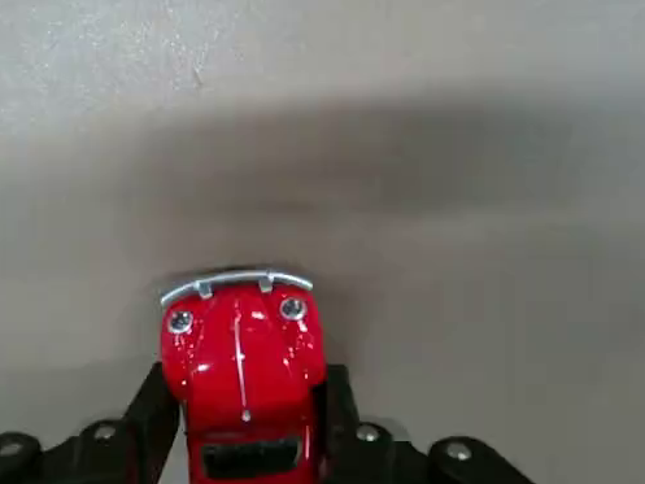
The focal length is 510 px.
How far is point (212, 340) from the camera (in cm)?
12.7
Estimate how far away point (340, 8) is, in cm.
13.1
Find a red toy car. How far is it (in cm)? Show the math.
Position in the image: (243, 360)
Edge pixels: (178, 399), (313, 399)
Apparent size = 313 − 178 = 135 px
Actual size ≈ 3.4 cm
Distance = focal length × actual size / apparent size = 510 × 3.4 / 135 = 12.8 cm
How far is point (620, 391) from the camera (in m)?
0.155
